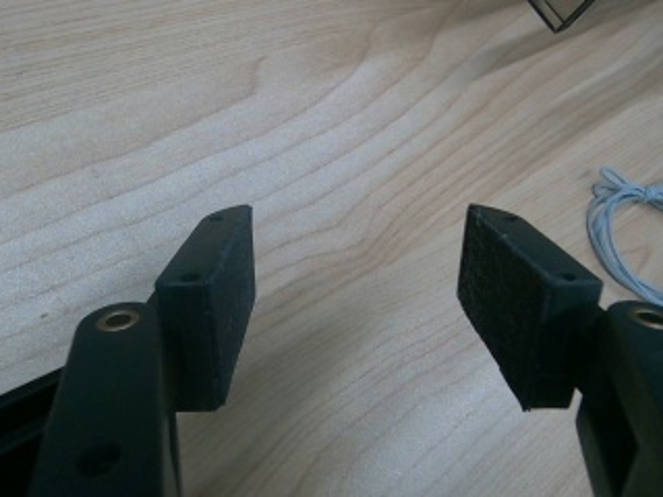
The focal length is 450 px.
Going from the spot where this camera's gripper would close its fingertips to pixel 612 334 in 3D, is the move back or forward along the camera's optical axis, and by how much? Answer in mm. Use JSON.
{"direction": "back", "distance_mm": 40}

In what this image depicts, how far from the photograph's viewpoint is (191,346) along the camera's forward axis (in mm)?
76

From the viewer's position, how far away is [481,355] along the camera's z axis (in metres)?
0.137

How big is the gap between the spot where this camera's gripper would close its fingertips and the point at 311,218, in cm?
3.3

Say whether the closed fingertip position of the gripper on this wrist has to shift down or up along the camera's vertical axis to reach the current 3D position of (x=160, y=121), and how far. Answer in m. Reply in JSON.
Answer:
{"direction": "up", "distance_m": 0.034}

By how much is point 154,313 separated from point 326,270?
66 mm

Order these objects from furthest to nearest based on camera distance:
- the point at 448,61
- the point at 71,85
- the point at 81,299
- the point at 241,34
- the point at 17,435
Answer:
the point at 448,61 > the point at 241,34 > the point at 71,85 > the point at 81,299 > the point at 17,435

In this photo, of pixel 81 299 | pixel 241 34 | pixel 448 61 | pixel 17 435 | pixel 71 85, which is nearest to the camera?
pixel 17 435

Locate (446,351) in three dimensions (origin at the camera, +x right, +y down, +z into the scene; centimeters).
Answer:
(3.4, 3.1, 13.4)

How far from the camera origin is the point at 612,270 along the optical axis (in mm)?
163

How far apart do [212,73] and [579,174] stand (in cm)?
14.6

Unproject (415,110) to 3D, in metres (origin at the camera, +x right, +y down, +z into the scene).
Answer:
(0.032, -0.052, 0.169)

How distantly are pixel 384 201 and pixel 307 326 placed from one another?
5.0cm

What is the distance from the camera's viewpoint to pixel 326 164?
0.148m

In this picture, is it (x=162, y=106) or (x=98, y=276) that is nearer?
(x=98, y=276)

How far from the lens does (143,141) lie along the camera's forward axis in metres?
0.133

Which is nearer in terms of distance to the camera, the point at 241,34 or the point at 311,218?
the point at 311,218

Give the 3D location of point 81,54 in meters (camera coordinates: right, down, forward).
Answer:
(-0.077, -0.060, 0.138)

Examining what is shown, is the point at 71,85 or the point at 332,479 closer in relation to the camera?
the point at 332,479

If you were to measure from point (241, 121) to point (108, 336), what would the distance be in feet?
0.310

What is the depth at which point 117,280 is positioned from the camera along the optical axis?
0.377ft

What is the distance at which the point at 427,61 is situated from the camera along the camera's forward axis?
182 mm

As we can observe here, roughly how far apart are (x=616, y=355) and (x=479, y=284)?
0.034m

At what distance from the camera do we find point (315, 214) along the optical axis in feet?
0.457

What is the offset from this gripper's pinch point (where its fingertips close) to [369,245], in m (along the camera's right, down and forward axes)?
(0.008, 0.004, 0.033)

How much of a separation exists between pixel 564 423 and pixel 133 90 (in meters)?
0.166

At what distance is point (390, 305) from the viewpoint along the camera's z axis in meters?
0.134
